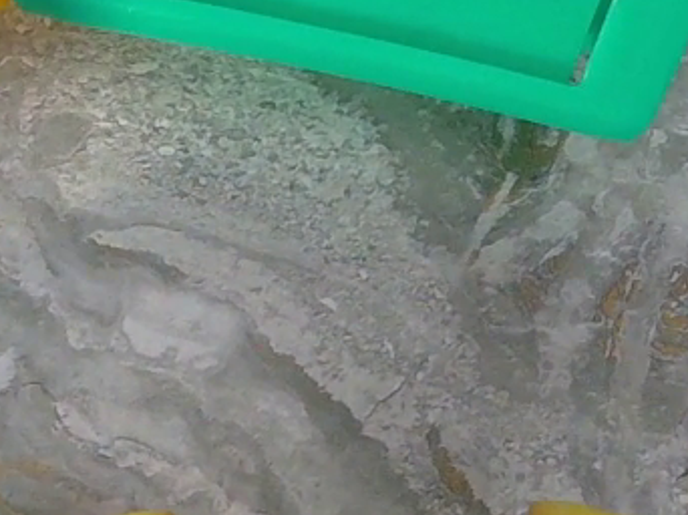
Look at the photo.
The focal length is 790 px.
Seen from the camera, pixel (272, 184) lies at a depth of 7 in.
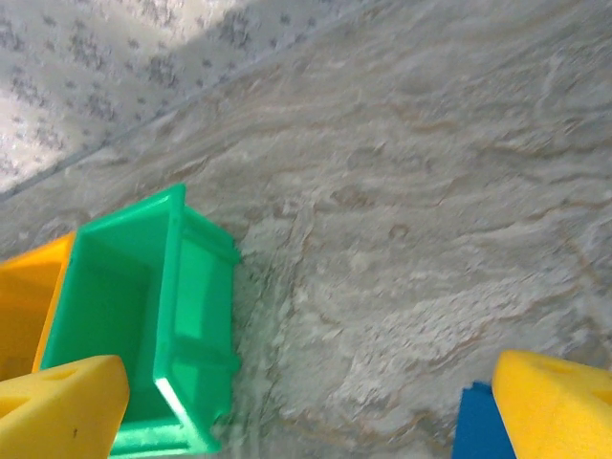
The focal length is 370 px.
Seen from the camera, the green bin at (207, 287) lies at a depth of 11 in.
